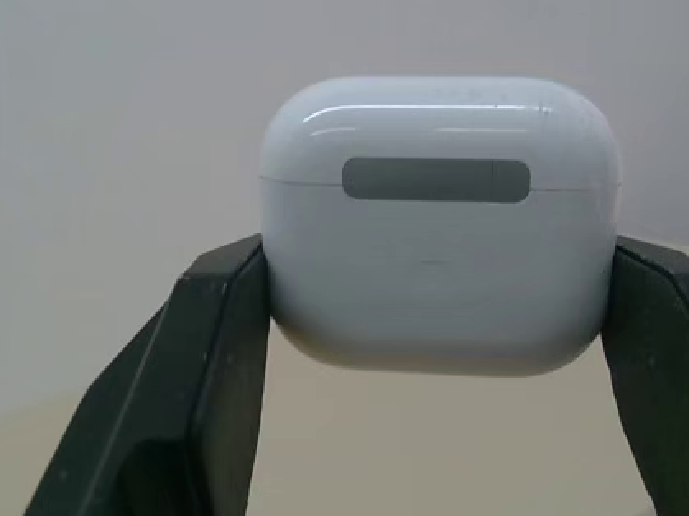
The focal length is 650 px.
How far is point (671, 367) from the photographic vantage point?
0.072 m

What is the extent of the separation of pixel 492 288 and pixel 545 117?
23 millimetres

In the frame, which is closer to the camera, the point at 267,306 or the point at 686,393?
the point at 686,393

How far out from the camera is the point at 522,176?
0.082 m

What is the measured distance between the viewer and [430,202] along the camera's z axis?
84mm

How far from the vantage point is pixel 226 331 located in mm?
73

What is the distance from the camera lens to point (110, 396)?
66 millimetres

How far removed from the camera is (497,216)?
8.4cm

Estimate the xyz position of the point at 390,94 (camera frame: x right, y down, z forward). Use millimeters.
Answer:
(6, -22, 85)

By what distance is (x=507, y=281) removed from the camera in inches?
3.37

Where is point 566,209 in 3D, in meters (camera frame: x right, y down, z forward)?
(0.028, -0.006, 0.082)

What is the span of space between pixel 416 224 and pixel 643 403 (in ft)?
0.117

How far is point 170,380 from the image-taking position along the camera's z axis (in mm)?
65

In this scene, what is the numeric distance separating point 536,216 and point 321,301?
0.031 metres

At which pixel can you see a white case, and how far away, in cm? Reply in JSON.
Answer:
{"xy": [438, 221], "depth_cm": 8.5}

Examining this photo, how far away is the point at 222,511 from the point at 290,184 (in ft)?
0.133
